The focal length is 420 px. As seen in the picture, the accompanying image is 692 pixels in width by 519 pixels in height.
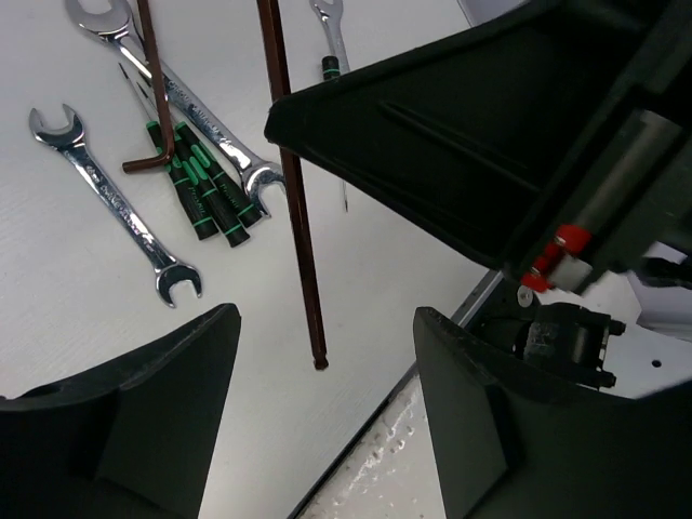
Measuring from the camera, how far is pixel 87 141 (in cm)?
30.2

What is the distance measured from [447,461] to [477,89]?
0.313 feet

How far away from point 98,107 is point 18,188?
3.13 inches

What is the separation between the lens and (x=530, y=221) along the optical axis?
0.106 m

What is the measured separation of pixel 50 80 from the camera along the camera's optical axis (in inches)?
11.52

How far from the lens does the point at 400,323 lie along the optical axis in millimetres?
439

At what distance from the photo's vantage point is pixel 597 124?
3.61 inches

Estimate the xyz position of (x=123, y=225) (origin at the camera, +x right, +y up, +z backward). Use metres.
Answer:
(-0.162, 0.031, -0.312)

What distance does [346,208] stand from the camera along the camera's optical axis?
0.411 meters

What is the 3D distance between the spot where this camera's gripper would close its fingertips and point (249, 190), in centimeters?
23.4

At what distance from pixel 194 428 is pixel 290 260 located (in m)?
0.276

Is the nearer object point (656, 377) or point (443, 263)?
point (656, 377)

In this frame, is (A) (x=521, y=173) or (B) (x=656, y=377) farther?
(B) (x=656, y=377)

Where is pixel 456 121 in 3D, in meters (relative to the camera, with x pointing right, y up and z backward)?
(0.030, 0.038, -0.110)

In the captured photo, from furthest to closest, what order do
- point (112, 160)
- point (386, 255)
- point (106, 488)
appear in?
point (386, 255) → point (112, 160) → point (106, 488)

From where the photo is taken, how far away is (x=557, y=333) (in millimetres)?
383

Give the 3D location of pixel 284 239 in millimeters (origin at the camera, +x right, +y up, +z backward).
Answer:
(-50, 24, -378)

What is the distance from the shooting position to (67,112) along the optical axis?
0.297 meters

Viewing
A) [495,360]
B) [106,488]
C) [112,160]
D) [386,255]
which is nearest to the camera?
[106,488]

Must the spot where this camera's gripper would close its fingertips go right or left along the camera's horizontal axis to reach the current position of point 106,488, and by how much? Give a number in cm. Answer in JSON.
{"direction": "left", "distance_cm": 3.4}

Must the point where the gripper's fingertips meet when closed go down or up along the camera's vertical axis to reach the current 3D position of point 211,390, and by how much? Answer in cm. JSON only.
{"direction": "down", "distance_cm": 1.9}

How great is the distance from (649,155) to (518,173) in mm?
28

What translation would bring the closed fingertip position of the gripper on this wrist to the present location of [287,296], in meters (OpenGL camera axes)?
(-0.043, -0.010, -0.227)

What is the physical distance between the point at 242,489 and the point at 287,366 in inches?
4.21

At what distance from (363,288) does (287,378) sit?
0.373 ft

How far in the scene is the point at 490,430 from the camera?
77mm
